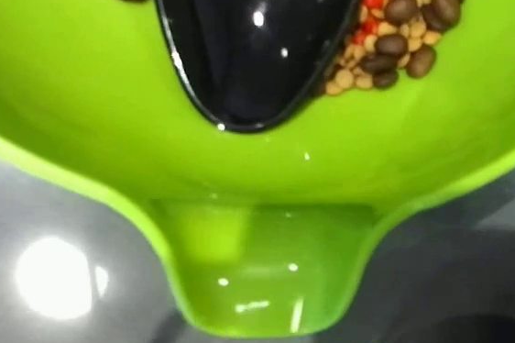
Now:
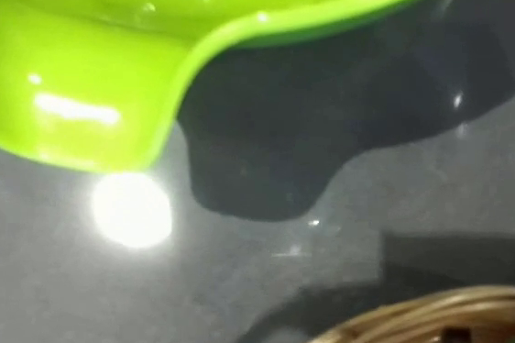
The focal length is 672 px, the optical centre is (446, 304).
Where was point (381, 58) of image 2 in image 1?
hidden
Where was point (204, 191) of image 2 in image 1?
hidden
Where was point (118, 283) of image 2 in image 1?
out of view
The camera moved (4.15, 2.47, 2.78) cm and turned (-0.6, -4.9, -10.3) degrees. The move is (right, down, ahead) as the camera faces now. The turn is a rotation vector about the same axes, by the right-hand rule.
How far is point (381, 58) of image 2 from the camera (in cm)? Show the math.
In image 1: hidden, so can't triangulate
Depth by eye ≈ 20.1 cm
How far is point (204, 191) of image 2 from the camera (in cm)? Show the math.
In image 1: hidden, so can't triangulate
Depth by eye ≈ 20.0 cm
